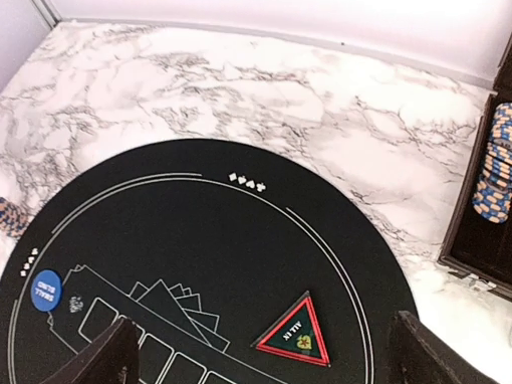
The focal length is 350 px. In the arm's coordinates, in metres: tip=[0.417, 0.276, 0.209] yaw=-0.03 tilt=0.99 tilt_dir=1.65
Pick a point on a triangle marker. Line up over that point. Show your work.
Triangle marker: at (294, 337)
Where the gripper would land: (299, 342)
Gap right in the image ≈ -0.004 m
Gap up in the image ≈ 0.005 m
Image right, in the arm's axes = (cos(yaw), sin(yaw)) = (cos(-0.03), sin(-0.03)) = (1.000, -0.030)
Image up, in the arm's axes = (-sin(yaw), cos(yaw)) = (0.030, 1.000)
Move = gap right × image right + gap up × image up = -0.004 × (1.000, -0.030) + 0.005 × (0.030, 1.000) = (-0.004, 0.005) m
Goal = tip + move = (0.417, 0.276) + (-0.004, 0.005) = (0.413, 0.281) m
Length of the move = √((-0.004)² + 0.005²) = 0.006 m
Lined up before moving (within 0.02 m)? 0.006 < 0.02, so yes
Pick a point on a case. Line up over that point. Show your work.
Case: at (511, 256)
Where the gripper would land: (299, 342)
Gap right in the image ≈ 0.196 m
Gap up in the image ≈ 0.047 m
Image right, in the arm's axes = (cos(yaw), sin(yaw)) = (cos(-0.03), sin(-0.03)) = (1.000, -0.030)
Image up, in the arm's axes = (-sin(yaw), cos(yaw)) = (0.030, 1.000)
Move = gap right × image right + gap up × image up = 0.196 × (1.000, -0.030) + 0.047 × (0.030, 1.000) = (0.197, 0.041) m
Goal = tip + move = (0.417, 0.276) + (0.197, 0.041) = (0.614, 0.317) m
Length of the move = √(0.197² + 0.041²) = 0.201 m
Lined up before moving (within 0.02 m)? 0.201 ≥ 0.02, so no
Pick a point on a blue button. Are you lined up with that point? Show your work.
Blue button: at (46, 289)
Where the gripper would land: (299, 342)
Gap right in the image ≈ -0.275 m
Gap up in the image ≈ 0.038 m
Image right, in the arm's axes = (cos(yaw), sin(yaw)) = (cos(-0.03), sin(-0.03)) = (1.000, -0.030)
Image up, in the arm's axes = (-sin(yaw), cos(yaw)) = (0.030, 1.000)
Move = gap right × image right + gap up × image up = -0.275 × (1.000, -0.030) + 0.038 × (0.030, 1.000) = (-0.274, 0.046) m
Goal = tip + move = (0.417, 0.276) + (-0.274, 0.046) = (0.143, 0.322) m
Length of the move = √((-0.274)² + 0.046²) = 0.278 m
Lined up (within 0.02 m)? 0.278 ≥ 0.02, so no
